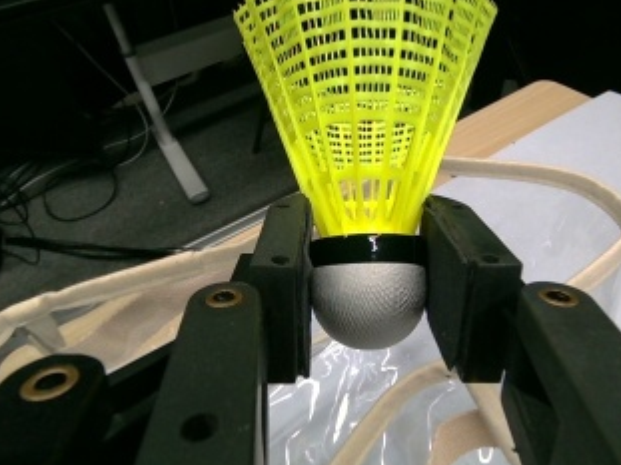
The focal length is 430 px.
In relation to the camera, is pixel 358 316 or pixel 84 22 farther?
pixel 84 22

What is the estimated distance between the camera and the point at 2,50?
1324 millimetres

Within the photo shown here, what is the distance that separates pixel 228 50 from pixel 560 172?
5.160 feet

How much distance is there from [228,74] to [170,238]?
3.240 ft

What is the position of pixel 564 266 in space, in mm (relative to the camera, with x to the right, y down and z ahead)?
(241, 32, 396)

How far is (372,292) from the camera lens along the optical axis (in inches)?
3.38

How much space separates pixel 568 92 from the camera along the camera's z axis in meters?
0.605

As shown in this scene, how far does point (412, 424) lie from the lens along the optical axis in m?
0.322

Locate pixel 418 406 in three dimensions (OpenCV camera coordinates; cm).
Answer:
(8.3, 13.4, 33.0)

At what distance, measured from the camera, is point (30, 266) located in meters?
1.401

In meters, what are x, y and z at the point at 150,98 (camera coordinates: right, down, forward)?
(-0.554, -0.466, 1.542)

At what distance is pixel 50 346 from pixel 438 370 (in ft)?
0.550

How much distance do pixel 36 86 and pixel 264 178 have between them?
752 millimetres

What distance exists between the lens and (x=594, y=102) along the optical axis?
552mm

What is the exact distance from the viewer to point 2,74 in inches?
53.89

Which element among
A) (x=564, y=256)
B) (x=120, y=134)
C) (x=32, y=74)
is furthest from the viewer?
(x=120, y=134)

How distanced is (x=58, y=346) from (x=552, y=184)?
0.249 m

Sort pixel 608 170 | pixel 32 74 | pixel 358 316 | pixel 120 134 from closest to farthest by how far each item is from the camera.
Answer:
pixel 358 316 < pixel 608 170 < pixel 32 74 < pixel 120 134

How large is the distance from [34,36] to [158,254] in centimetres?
73.7

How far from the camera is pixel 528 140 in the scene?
516 millimetres

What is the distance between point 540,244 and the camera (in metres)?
0.415

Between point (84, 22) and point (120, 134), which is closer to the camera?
point (84, 22)

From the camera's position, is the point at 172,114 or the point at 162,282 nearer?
the point at 162,282
